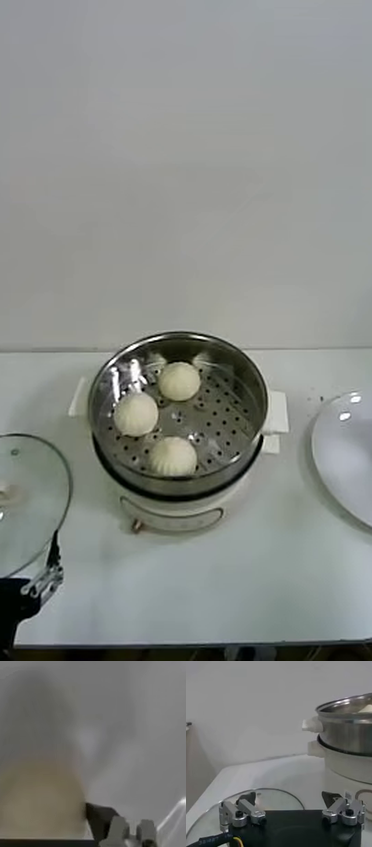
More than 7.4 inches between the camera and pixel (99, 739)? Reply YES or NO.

YES

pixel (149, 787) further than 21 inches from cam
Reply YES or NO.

NO

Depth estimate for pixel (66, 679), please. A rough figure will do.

10 inches

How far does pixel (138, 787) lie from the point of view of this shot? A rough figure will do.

11 inches

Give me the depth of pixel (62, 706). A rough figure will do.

10 inches

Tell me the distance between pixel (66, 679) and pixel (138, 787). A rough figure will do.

4 inches

